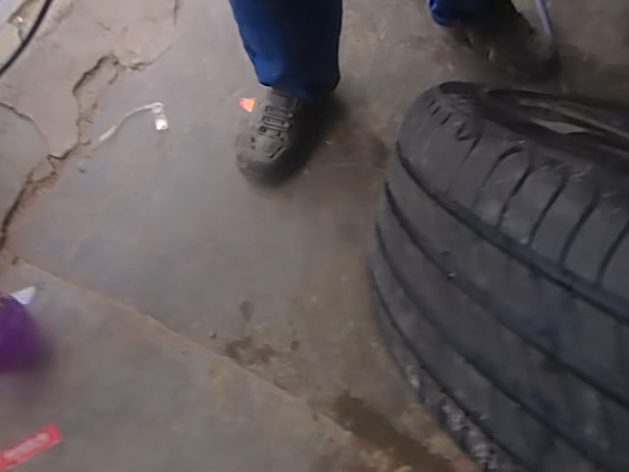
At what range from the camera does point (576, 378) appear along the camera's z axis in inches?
9.42

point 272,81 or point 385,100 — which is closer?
point 272,81

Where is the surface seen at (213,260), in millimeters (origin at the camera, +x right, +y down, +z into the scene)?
(-169, 42, 729)

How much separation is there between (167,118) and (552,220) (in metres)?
0.723

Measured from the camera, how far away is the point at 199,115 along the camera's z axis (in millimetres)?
812

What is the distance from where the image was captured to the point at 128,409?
64.9 centimetres

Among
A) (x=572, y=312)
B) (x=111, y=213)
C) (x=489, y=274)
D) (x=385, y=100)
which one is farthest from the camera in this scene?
(x=385, y=100)

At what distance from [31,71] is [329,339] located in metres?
0.706

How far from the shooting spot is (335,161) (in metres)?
0.794

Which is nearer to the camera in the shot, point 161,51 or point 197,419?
point 197,419

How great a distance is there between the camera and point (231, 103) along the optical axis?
0.823 metres

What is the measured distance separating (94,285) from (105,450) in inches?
9.87

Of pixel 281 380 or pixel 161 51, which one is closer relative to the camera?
pixel 281 380

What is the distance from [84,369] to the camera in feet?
2.184

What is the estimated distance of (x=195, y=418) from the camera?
65.1 cm

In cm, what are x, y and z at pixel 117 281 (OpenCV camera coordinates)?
(-32.5, 7.6, 71.7)

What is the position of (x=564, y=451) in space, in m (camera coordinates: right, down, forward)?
(0.143, 0.123, 0.250)

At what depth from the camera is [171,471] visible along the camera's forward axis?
629 millimetres

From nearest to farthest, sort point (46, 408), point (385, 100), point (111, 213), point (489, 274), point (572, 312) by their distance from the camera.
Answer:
point (572, 312), point (489, 274), point (46, 408), point (111, 213), point (385, 100)

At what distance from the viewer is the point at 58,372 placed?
0.670 metres

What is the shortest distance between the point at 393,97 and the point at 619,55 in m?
0.455

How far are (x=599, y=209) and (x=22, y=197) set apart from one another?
0.819 meters

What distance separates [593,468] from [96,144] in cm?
82.2
